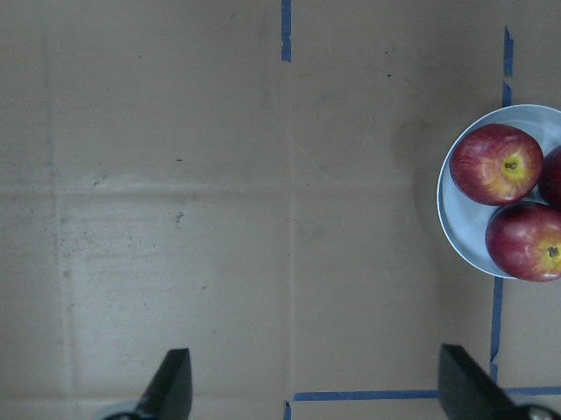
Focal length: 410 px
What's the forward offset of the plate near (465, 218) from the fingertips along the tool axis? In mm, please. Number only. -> 280
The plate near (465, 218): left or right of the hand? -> right
